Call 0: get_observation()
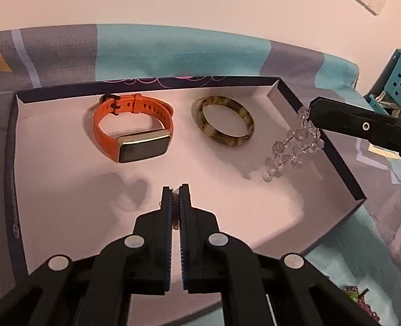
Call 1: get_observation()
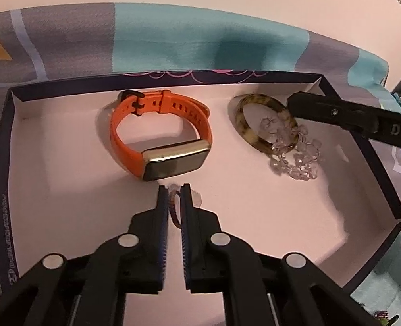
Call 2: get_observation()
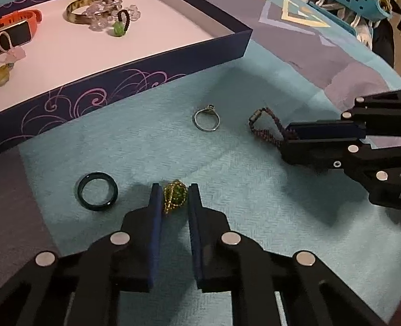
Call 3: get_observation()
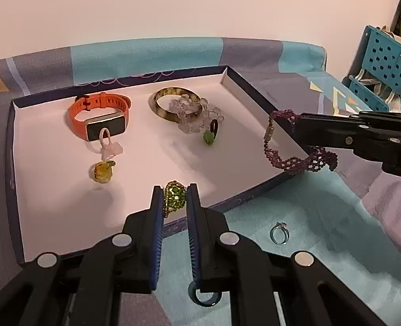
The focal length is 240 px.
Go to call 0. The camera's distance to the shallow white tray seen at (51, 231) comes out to 13.4 cm.
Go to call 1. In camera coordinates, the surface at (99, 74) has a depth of 14.2 cm.
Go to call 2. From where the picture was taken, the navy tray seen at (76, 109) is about 13.7 cm away.
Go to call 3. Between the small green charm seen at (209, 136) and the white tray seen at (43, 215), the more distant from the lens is the small green charm.
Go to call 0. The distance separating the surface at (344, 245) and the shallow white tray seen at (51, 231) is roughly 26.1 cm.
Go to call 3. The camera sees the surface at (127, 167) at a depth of 22.2 cm.
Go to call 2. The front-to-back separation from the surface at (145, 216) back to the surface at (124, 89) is 5.6 cm.
